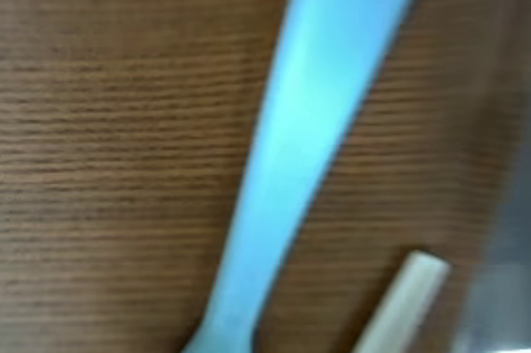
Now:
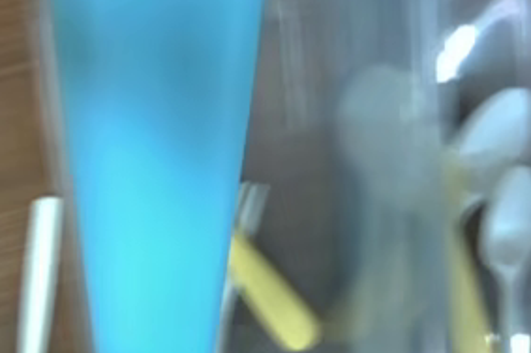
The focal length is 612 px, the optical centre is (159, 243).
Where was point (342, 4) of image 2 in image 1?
out of view
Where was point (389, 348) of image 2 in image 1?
out of view
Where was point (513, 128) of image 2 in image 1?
out of view
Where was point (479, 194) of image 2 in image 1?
out of view
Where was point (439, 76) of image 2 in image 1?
out of view
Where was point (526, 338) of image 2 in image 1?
out of view
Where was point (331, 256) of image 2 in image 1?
out of view
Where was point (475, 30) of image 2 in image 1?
out of view
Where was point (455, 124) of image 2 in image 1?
out of view
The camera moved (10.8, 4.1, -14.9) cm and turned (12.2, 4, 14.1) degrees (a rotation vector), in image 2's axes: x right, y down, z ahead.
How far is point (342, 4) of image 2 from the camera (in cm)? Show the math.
In image 1: out of view, so can't triangulate
Estimated depth: about 30.1 cm
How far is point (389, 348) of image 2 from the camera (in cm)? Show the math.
In image 1: out of view, so can't triangulate
Estimated depth: about 34.4 cm
